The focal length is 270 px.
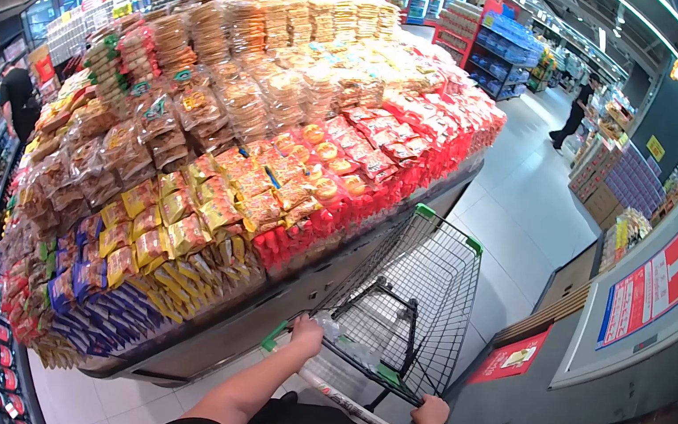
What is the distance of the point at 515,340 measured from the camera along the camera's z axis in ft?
4.14

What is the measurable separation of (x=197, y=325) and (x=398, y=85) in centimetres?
107.2

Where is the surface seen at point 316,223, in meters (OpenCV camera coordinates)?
(-0.056, 0.029, 0.666)

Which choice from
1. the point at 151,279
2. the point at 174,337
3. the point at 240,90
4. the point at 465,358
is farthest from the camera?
the point at 465,358

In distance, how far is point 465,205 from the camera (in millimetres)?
2262

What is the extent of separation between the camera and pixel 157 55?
1.841 ft

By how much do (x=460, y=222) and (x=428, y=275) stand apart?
105.5 centimetres

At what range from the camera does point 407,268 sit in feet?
4.20

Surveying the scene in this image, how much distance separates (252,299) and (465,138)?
98.5 centimetres

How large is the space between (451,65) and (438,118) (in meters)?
0.40

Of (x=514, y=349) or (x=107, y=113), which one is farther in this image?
(x=514, y=349)

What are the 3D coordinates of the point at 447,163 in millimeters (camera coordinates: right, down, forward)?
(433, -193, 1004)

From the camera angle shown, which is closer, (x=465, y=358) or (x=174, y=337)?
(x=174, y=337)

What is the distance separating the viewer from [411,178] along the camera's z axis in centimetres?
85.8

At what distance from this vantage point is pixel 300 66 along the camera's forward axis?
2.284 ft

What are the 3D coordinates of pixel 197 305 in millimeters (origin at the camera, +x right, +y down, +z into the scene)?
(-372, 245, 615)

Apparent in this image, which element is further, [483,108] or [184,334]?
[483,108]

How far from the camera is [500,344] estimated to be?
53.37 inches

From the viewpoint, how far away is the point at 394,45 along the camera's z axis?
3.166 feet

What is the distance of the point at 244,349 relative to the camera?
4.039 feet

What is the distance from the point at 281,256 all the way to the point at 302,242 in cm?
6.8

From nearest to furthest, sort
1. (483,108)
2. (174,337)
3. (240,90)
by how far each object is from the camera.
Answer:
(240,90) < (174,337) < (483,108)

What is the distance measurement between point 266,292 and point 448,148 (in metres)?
0.83
